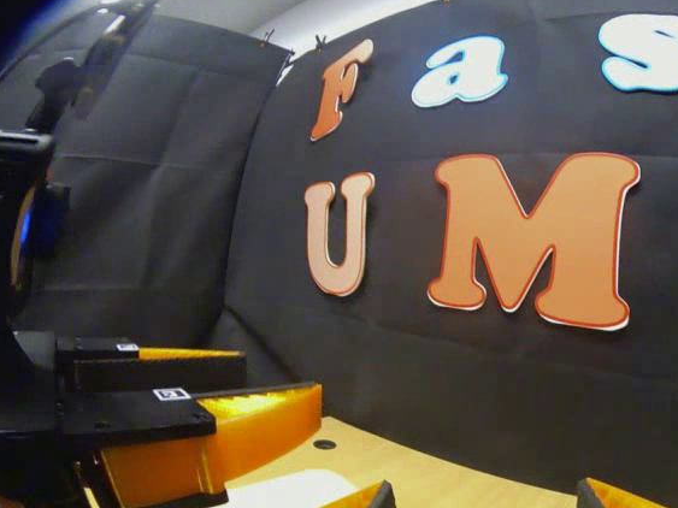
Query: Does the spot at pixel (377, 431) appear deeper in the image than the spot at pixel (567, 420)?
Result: Yes.
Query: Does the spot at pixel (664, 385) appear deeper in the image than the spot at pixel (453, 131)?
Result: No.
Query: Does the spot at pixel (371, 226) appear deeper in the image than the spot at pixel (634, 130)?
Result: Yes.
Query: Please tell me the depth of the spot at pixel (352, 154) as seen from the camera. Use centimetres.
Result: 92.0
